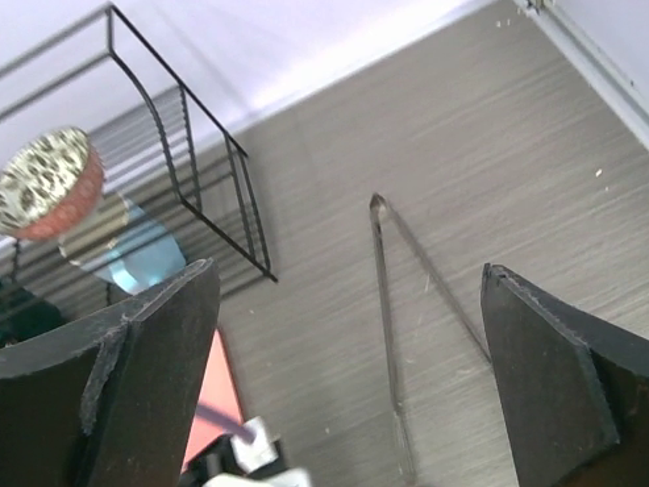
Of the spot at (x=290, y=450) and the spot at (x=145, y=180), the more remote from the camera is the spot at (x=145, y=180).
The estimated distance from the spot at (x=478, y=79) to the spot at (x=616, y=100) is 0.149 meters.
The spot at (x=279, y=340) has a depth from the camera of 0.525 meters.
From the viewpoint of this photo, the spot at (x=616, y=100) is 0.504 meters away.
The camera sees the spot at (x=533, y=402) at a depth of 0.106 meters.
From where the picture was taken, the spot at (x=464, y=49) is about 0.608 meters away.
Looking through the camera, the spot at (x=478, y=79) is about 0.577 meters away.
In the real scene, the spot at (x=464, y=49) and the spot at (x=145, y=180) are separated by 0.457 meters, point to point.
